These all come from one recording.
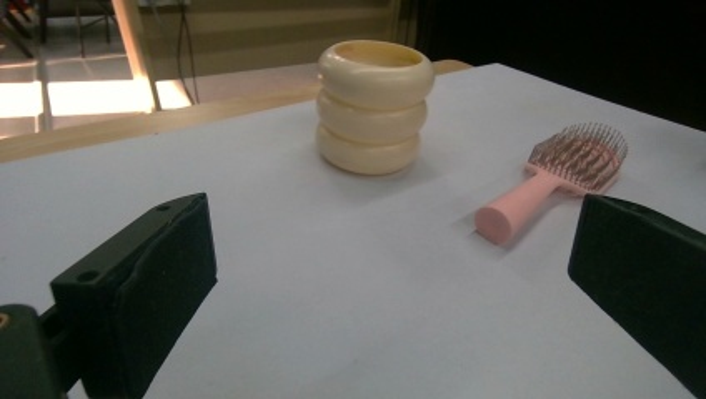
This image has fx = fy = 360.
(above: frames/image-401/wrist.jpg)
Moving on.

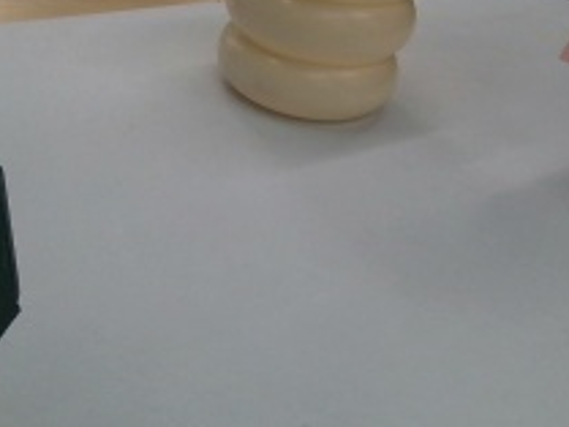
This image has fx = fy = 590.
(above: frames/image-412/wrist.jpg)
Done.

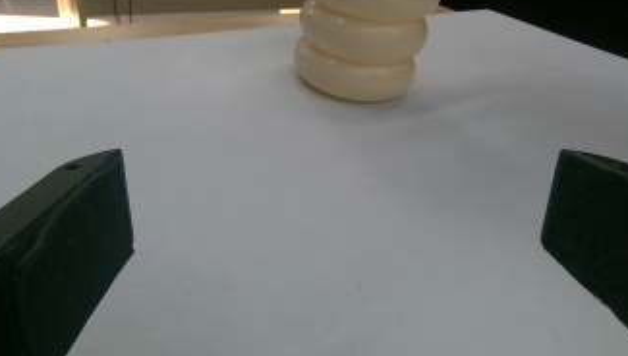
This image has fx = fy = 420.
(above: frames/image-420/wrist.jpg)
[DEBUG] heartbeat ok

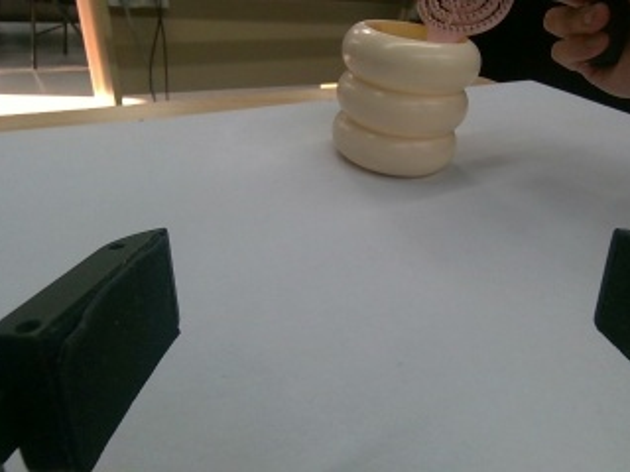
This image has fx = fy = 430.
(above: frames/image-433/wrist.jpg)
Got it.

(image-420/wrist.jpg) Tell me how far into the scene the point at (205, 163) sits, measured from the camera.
23.8 centimeters
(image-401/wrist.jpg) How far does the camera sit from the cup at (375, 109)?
29.3 centimeters
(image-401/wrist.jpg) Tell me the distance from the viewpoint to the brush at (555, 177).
31.8 centimeters
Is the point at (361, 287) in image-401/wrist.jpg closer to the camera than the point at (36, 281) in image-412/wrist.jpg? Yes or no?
no
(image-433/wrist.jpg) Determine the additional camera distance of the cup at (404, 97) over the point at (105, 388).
22.6 centimeters
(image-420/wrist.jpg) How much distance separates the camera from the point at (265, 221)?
21.0 centimeters
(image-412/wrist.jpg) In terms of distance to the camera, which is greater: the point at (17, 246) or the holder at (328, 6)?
the holder at (328, 6)
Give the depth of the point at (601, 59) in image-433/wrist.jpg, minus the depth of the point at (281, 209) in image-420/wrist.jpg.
7.1 centimeters
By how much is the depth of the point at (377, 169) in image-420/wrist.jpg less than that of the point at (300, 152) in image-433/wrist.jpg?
8.8 centimeters
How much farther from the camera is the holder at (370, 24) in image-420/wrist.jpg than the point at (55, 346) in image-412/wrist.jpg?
11.9 centimeters
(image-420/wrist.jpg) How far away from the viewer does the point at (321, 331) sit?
16.7 centimeters
